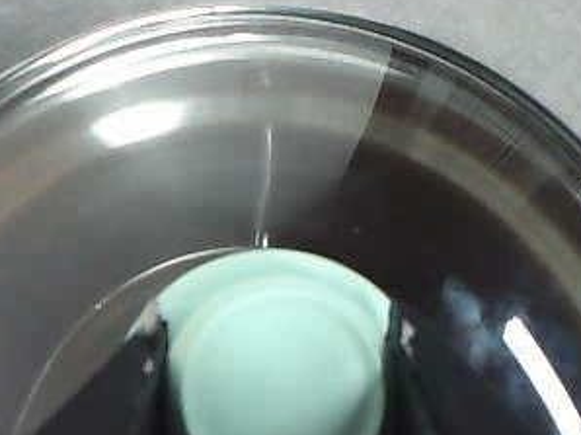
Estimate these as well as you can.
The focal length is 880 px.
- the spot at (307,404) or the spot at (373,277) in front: The spot at (307,404)
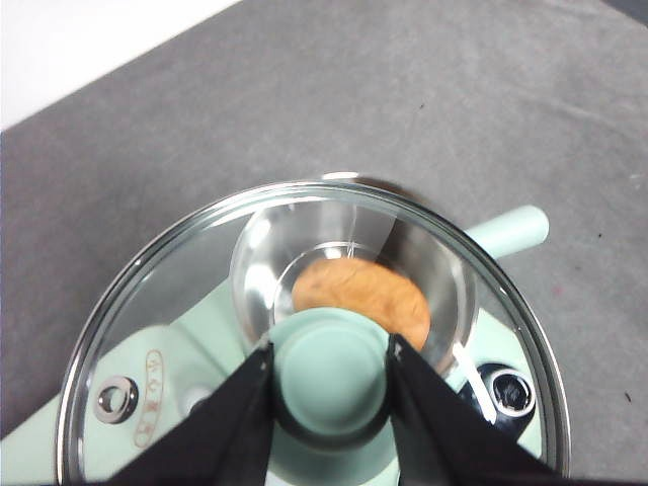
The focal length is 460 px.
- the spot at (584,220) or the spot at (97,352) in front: The spot at (97,352)
